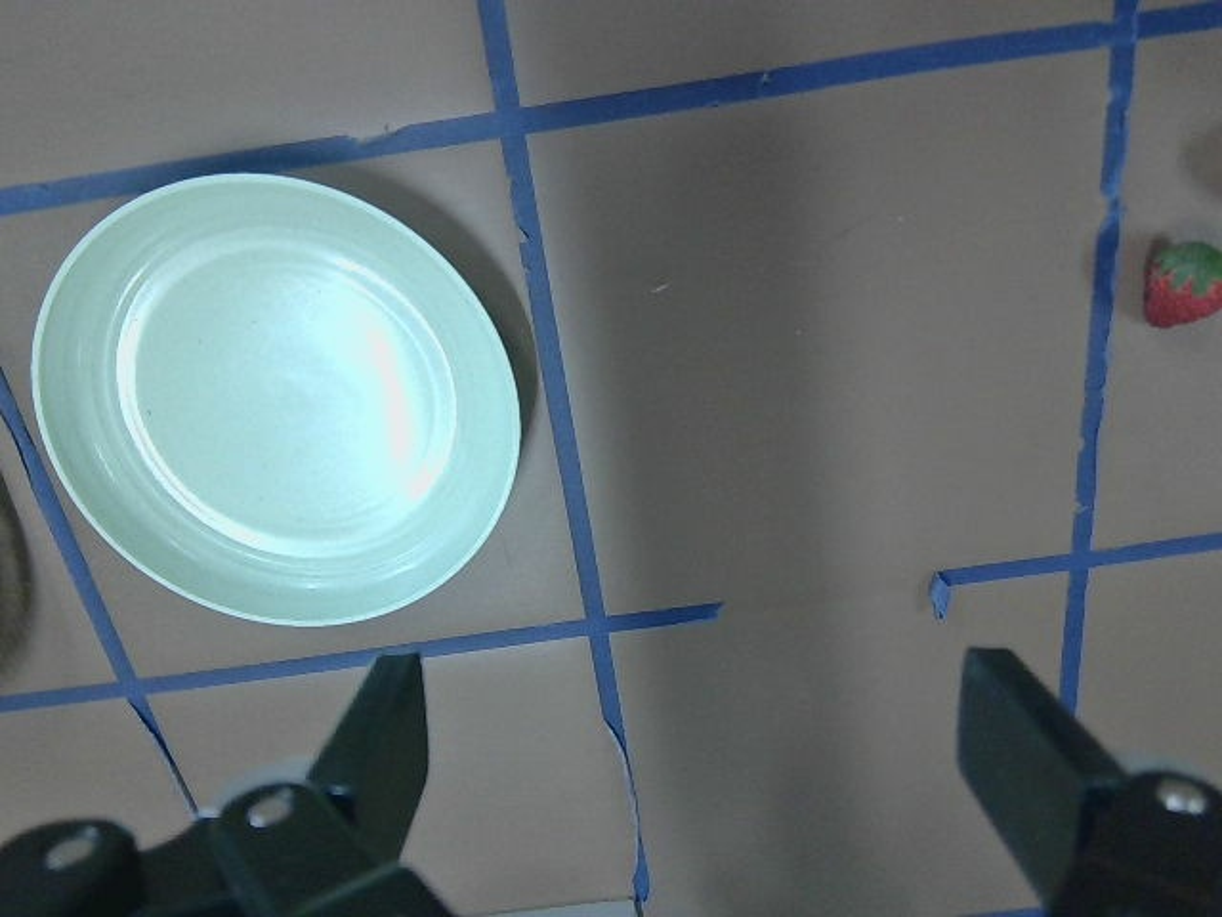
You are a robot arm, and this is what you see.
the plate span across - 8 inches.
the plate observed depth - 15 inches.
